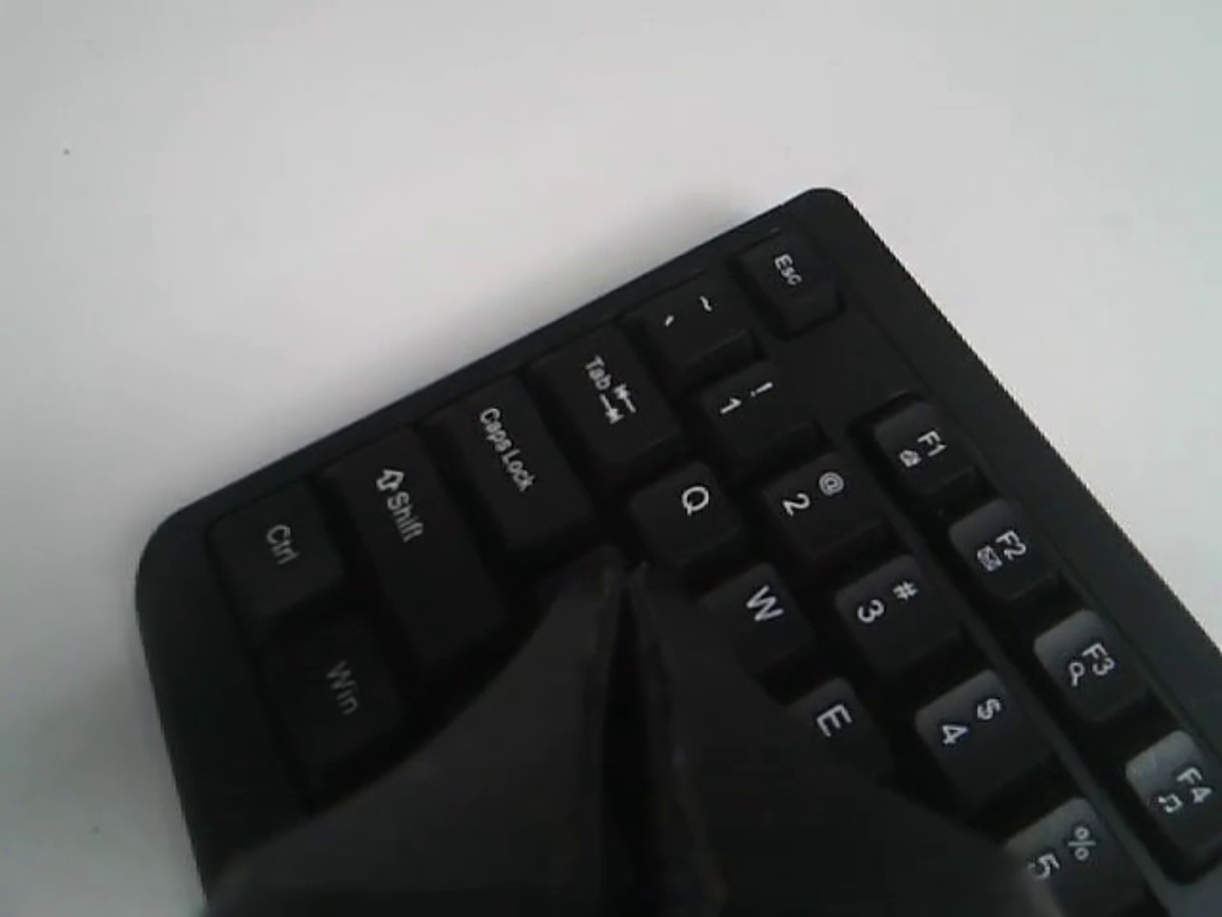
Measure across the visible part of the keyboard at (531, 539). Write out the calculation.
Physical size ≈ 15.2 cm
Edges: (159, 528), (1141, 559)
Size in the image = √((1141 − 159)² + (559 − 528)²) = 982 px
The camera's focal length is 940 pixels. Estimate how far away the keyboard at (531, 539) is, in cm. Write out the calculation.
Distance from the camera = focal length × physical size / size in the image = 940 × 15.2 / 982 = 14.5 cm
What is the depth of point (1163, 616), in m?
0.14
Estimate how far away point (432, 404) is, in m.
0.16
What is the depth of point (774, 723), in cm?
7.8
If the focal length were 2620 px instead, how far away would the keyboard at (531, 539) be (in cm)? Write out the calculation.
Distance from the camera = focal length × physical size / size in the image = 2620 × 15.2 / 982 = 40.6 cm
